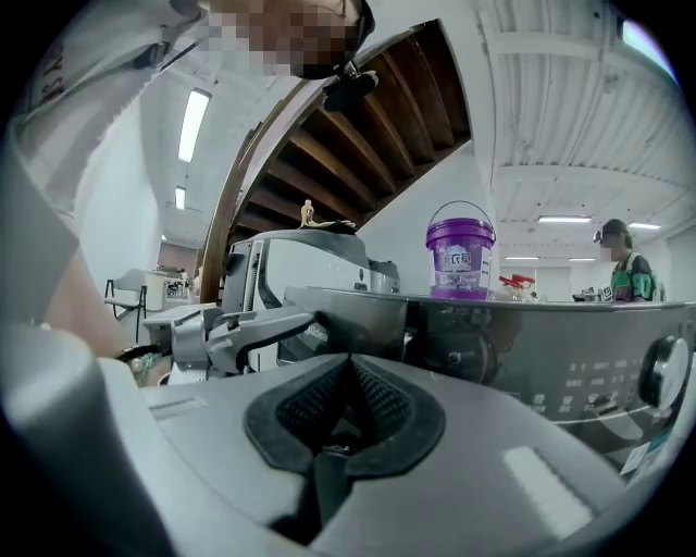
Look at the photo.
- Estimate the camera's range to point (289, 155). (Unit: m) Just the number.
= 1.034
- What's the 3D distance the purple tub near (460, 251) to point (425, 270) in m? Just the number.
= 1.292
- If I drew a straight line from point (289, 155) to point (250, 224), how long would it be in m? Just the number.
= 0.718
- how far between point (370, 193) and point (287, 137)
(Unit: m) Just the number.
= 1.043
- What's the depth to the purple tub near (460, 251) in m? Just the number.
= 0.306
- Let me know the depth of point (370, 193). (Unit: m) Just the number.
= 1.684
